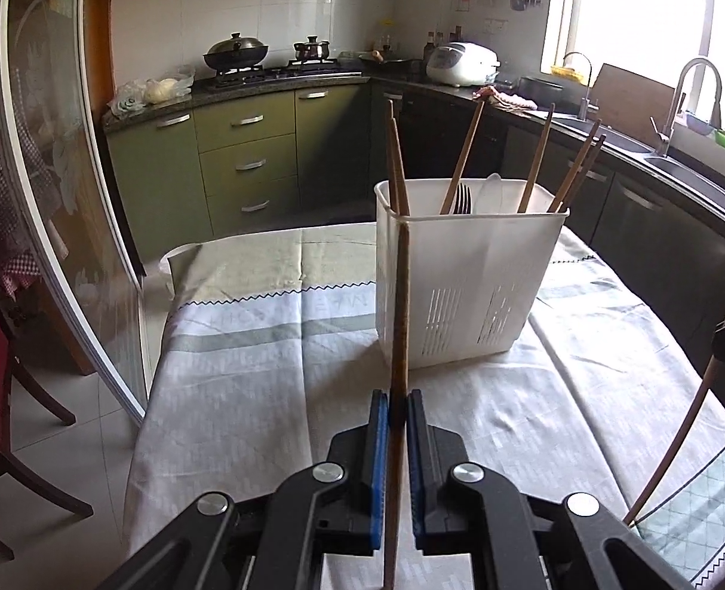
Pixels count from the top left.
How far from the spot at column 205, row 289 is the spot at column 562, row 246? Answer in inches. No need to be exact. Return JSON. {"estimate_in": 20}
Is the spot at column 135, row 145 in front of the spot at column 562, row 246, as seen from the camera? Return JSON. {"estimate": false}
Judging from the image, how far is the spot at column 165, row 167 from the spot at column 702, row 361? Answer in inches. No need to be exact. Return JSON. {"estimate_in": 82}
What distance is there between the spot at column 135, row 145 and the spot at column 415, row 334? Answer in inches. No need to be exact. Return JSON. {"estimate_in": 62}
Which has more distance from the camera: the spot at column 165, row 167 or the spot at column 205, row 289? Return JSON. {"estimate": "spot at column 165, row 167"}
